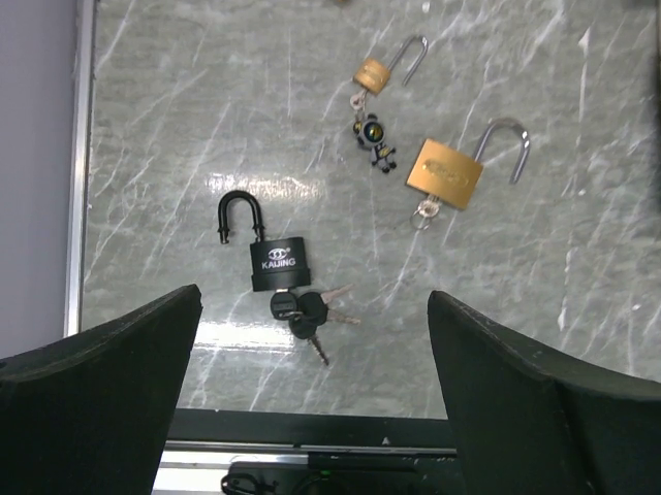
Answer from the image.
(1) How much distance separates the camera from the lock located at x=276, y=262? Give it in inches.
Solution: It's about 15.2 inches away.
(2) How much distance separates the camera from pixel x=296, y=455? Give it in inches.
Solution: It's about 16.6 inches away.
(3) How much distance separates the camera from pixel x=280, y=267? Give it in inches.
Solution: It's about 15.2 inches away.
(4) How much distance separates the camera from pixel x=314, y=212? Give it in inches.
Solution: It's about 16.3 inches away.
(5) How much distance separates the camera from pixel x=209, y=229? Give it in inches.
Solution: It's about 16.0 inches away.
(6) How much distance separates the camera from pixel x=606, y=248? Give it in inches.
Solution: It's about 17.3 inches away.
